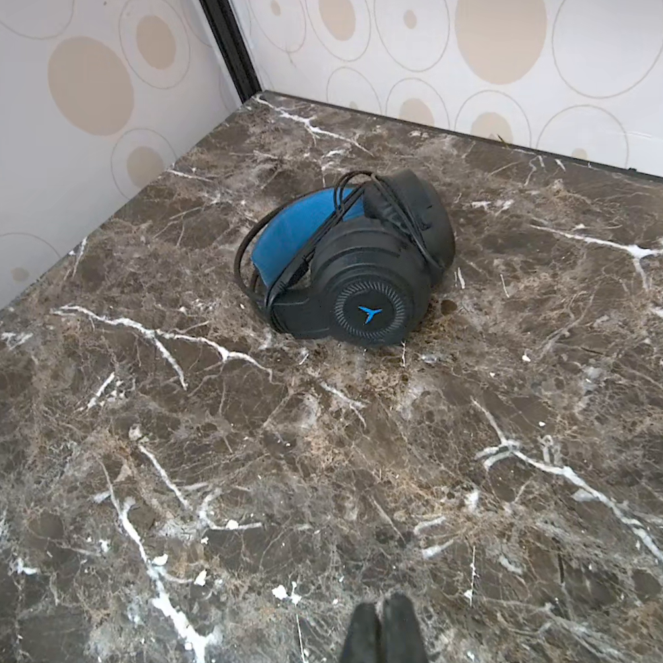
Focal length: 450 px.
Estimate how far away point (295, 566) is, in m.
0.32
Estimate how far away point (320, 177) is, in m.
0.55
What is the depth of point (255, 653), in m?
0.29
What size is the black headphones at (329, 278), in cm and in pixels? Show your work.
True size ~ 17.3 cm
Edge pixels: (259, 313), (449, 220)
Apparent size = sqrt((449 - 259)**2 + (313 - 220)**2) = 212 px
